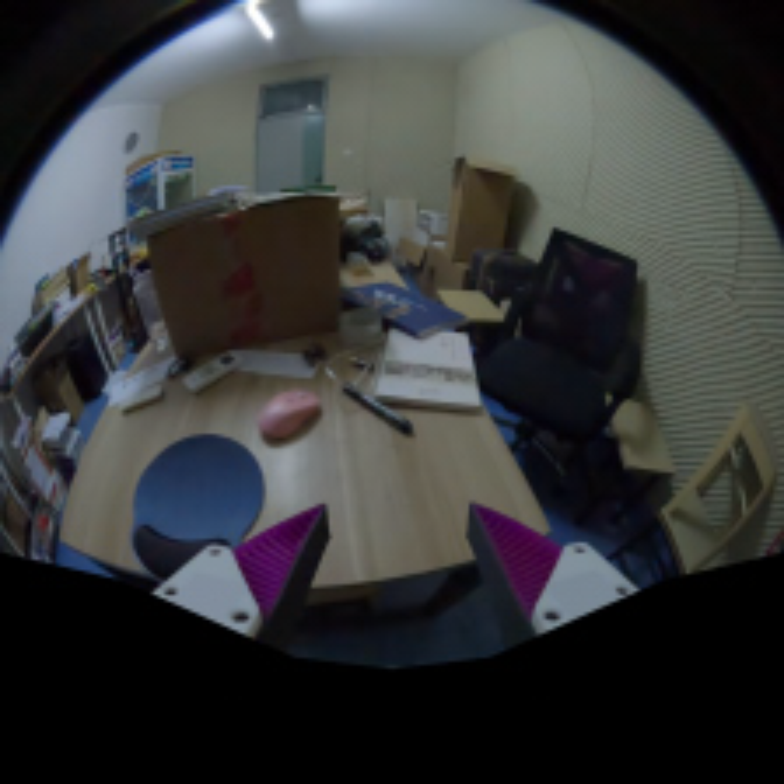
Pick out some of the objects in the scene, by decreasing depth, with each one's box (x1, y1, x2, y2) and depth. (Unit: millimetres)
brown cardboard box: [399, 238, 469, 298], 2488 mm
brown cardboard box: [448, 158, 514, 262], 1722 mm
black office chair: [476, 228, 640, 480], 1207 mm
white book: [374, 329, 483, 410], 564 mm
brown cardboard box: [147, 196, 340, 357], 554 mm
white remote control: [182, 354, 242, 392], 545 mm
white remote control: [119, 385, 164, 413], 487 mm
black pen: [343, 382, 413, 434], 484 mm
pink computer mouse: [259, 388, 322, 441], 442 mm
blue round mouse pad: [133, 434, 266, 546], 352 mm

